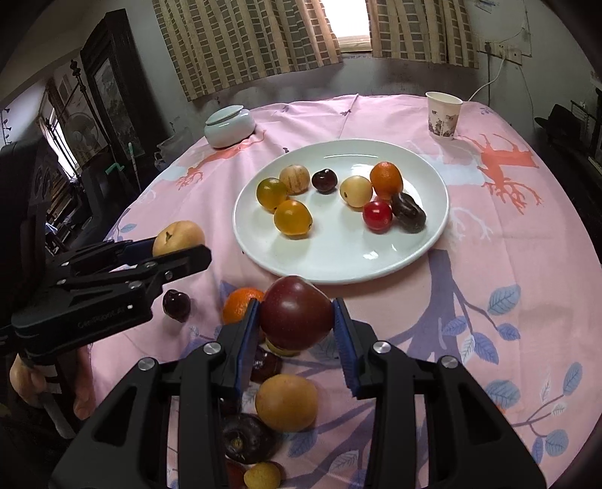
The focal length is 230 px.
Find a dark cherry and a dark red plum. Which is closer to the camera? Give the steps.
Dark cherry: pixel (176, 305), depth ≈ 21.8 cm
Dark red plum: pixel (296, 318), depth ≈ 10.4 cm
Comparison: 10.4 < 21.8
Answer: dark red plum
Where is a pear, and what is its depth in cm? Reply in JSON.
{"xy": [178, 239], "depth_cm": 14.7}
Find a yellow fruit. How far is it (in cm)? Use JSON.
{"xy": [286, 401], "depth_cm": 12.9}
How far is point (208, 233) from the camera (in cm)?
31.4
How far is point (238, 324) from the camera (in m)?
0.09
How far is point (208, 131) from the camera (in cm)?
51.4
